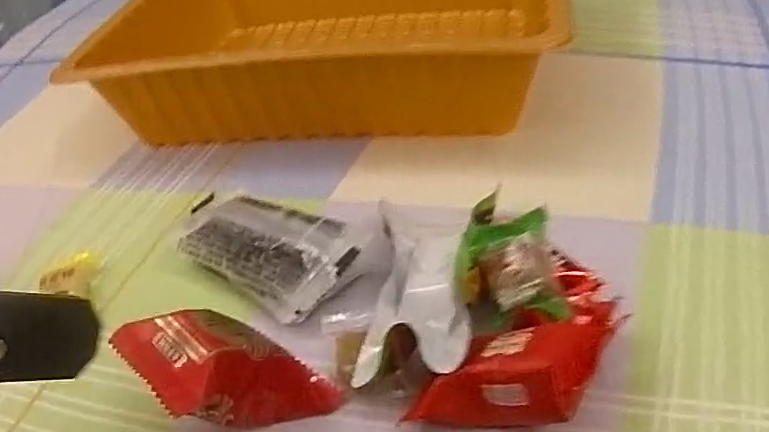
The orange tray at x=451, y=64, compared to the red packet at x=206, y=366, appears on the right side in the image.
depth from camera, the red packet vs the orange tray at x=451, y=64: closer
Vertical direction of the orange tray at x=451, y=64 from the red packet in the frame: up
